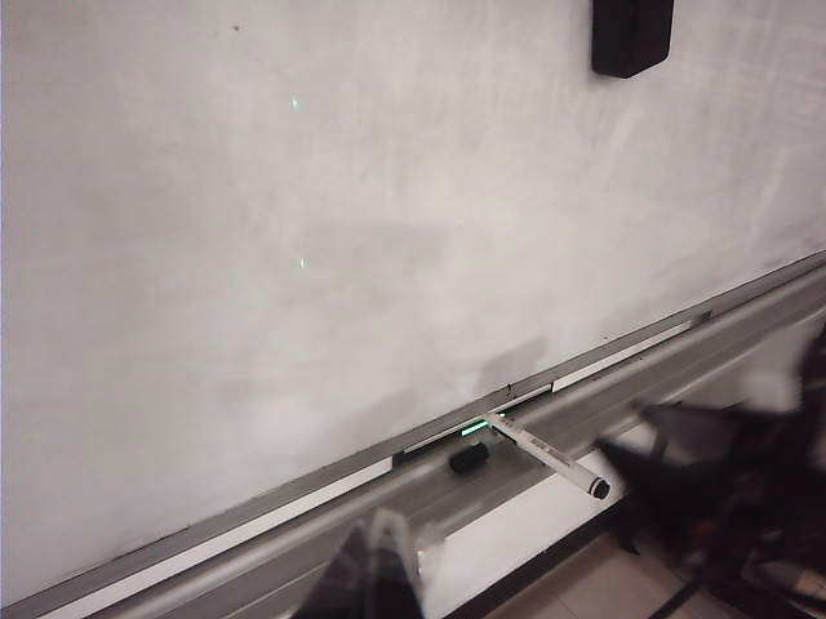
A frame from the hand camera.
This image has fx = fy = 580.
sideways move to the marker at (525, 441) (m; use signs: + is right)	0.092
approach-axis distance from the jaw tips to the marker at (525, 441) (m)	0.314
